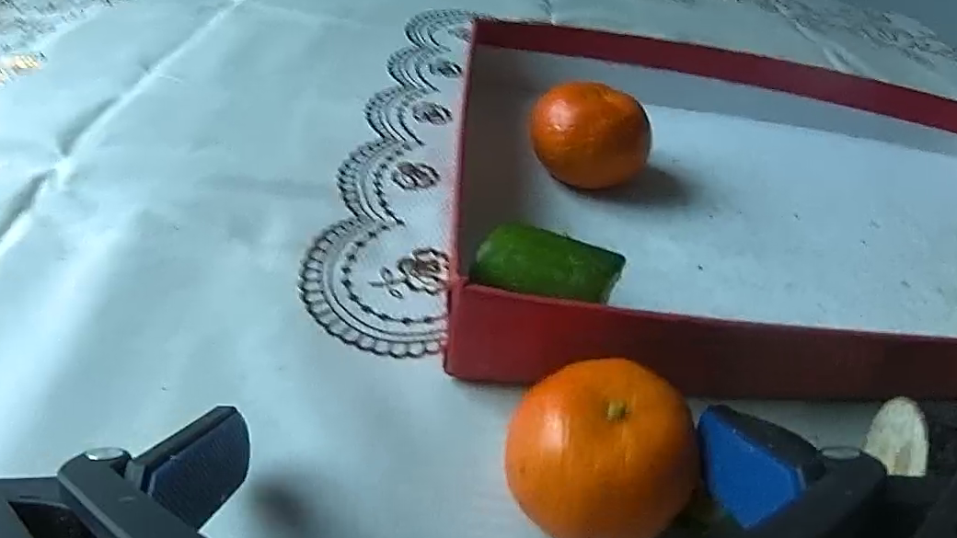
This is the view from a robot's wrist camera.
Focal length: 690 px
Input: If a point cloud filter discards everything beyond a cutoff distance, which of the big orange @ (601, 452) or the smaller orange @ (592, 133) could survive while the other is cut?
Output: The big orange
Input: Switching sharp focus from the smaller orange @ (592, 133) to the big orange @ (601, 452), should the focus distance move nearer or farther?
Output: Nearer
